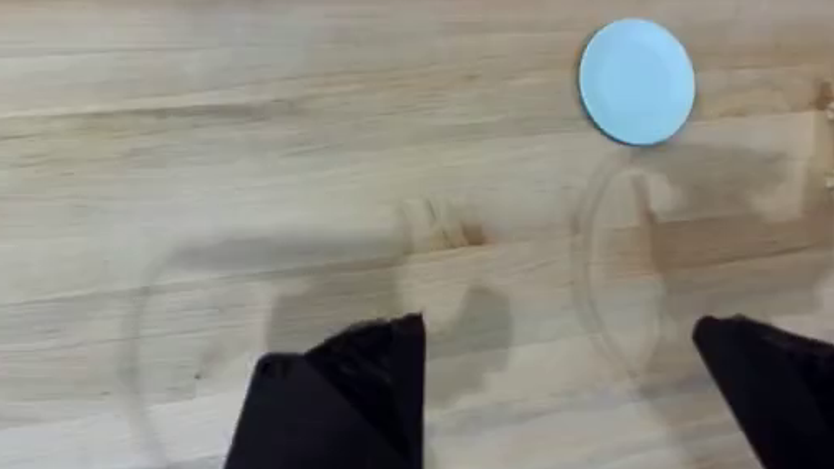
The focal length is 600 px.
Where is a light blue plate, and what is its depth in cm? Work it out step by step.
Pixel: (635, 66)
Edges: (637, 20), (637, 143)
Size in pixels = 143 - 20 = 123 px
True size ≈ 11.3 cm
Depth = focal length · true size / size in pixels = 600 · 11.3 / 123 = 55.1 cm
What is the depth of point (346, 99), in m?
0.499
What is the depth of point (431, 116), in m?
0.513
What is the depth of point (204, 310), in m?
0.474
